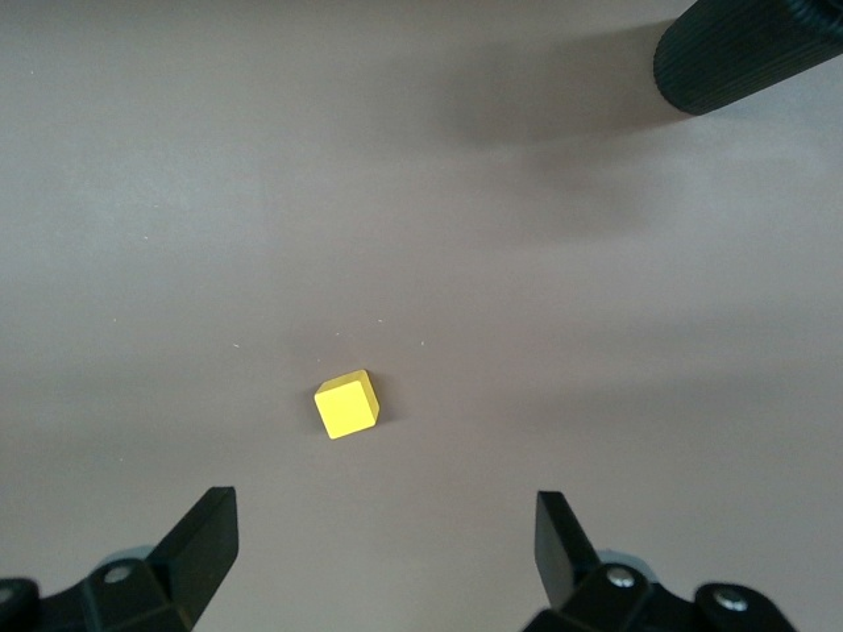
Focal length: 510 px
1. How far left/right must the TCP travel to sit in line with the block at (347, 402) (cm)?
6.1 centimeters to the left.
2. What's the forward offset of the block at (347, 402) from the fingertips along the tool axis (cm)?
32.7 centimeters.
